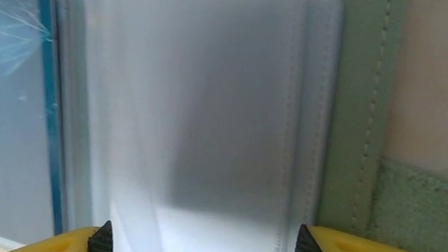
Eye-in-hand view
On a round trip from its current spot to the bluish card seen at x=2, y=104 and back, does the gripper's return leg head left in the camera view?

no

Viewed in portrait after an anticlockwise quarter-turn, does the bluish card seen at x=2, y=104 lie toward the top or bottom?

bottom

If this photo were placed immediately to the right of another photo, would the card holder seen at x=360, y=83 be closer to the join than to this photo's outer edge?

no

A vertical line starts at the photo's centre and slides sideways. To reach a side edge without ever crossing the card holder seen at x=360, y=83, which way should it slide, left or right?

left

